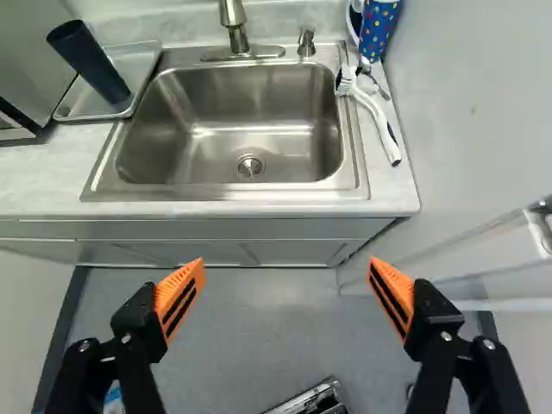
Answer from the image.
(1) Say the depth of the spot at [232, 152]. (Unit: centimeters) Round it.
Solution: It's roughly 75 centimeters from the lens.
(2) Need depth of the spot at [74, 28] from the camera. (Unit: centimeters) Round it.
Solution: Estimated at 44 centimeters.
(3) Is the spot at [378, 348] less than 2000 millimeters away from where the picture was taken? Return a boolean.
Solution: true
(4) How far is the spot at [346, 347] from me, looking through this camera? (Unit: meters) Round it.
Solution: I'd say 1.06 meters.
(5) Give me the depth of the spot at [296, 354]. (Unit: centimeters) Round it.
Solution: About 106 centimeters.
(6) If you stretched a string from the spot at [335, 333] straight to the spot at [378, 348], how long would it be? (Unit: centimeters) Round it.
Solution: roughly 23 centimeters
